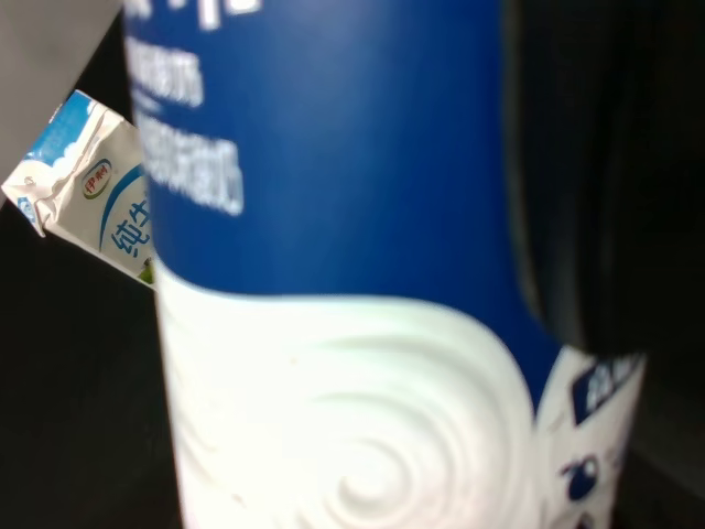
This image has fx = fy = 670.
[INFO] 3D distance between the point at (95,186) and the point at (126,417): 13.9 cm.
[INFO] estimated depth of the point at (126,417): 39.6 cm.
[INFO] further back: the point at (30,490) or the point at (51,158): The point at (30,490).
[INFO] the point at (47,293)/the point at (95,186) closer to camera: The point at (95,186).
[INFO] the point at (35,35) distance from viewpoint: 51.2 cm.
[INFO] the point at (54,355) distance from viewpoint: 42.6 cm.
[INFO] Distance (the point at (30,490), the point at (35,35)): 33.0 cm.
